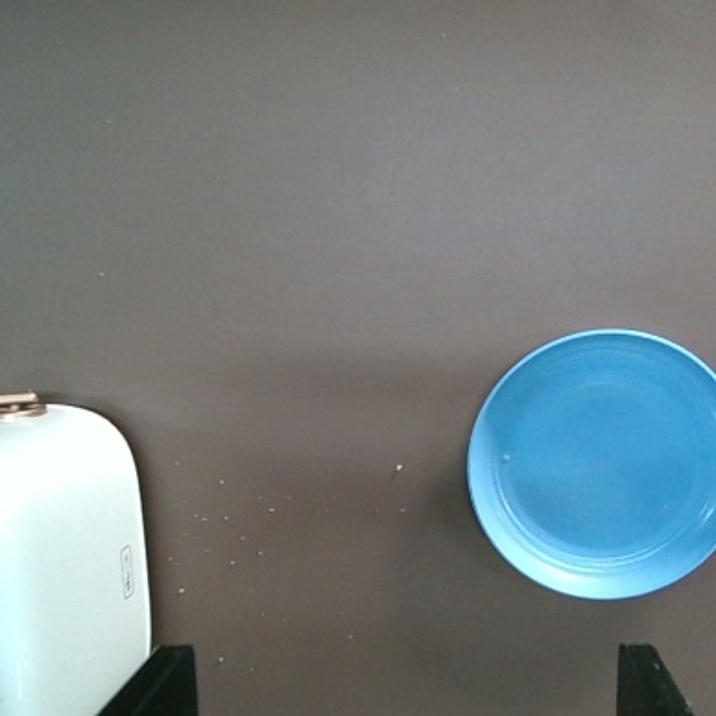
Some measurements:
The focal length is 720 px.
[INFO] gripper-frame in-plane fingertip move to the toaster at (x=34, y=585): 230mm to the left, 70mm down.
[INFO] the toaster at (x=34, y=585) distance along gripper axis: 234mm.
